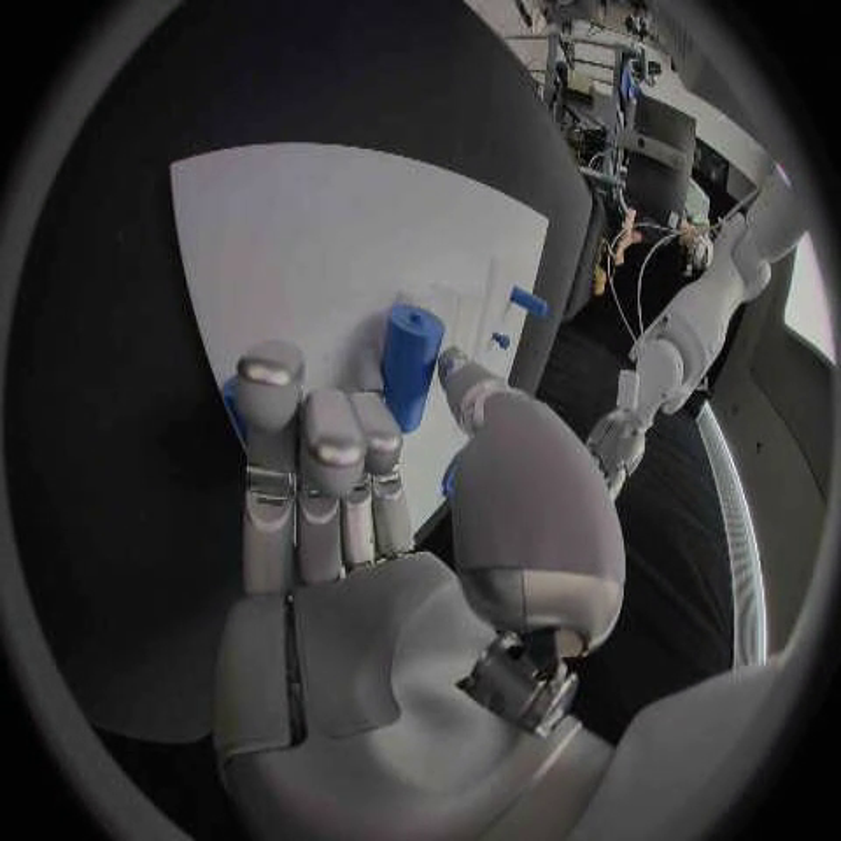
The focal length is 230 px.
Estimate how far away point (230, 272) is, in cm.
7.0
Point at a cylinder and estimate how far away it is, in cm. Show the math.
Position in the image: (410, 356)
Endpoints: (381, 362), (431, 375)
Size in the image = √((431 - 381)² + (375 - 362)²) = 52 px
True size ≈ 2.9 cm
Depth = focal length · true size / size in the image = 230 · 2.9 / 52 = 12.8 cm
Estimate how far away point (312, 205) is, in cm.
8.3
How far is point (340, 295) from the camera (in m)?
0.114
